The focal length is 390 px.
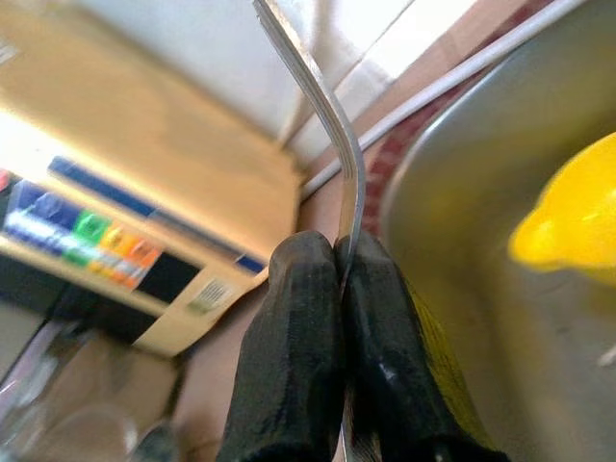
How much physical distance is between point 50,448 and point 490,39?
45.1cm

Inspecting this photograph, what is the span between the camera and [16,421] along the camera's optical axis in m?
0.315

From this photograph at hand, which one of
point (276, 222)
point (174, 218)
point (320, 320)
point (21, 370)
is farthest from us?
point (21, 370)

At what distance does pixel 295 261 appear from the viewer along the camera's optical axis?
2.88 inches

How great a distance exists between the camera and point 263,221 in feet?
0.937

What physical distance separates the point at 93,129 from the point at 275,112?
0.178 metres

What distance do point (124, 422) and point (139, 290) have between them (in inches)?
5.28

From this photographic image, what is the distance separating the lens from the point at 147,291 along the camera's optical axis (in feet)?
1.024

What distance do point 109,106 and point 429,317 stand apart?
264 millimetres

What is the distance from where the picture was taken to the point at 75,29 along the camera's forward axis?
285 millimetres

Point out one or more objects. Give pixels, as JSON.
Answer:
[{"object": "silver fork", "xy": [337, 126]}]

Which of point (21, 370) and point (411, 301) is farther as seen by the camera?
point (21, 370)

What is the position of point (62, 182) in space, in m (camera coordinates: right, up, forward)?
(-0.157, 0.028, 0.246)

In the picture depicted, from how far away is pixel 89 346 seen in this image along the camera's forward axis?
0.360 meters

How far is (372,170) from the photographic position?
11.34 inches

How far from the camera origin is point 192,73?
36.2cm

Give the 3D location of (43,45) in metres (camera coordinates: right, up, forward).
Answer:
(-0.174, 0.119, 0.253)

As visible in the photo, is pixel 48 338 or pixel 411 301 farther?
pixel 48 338
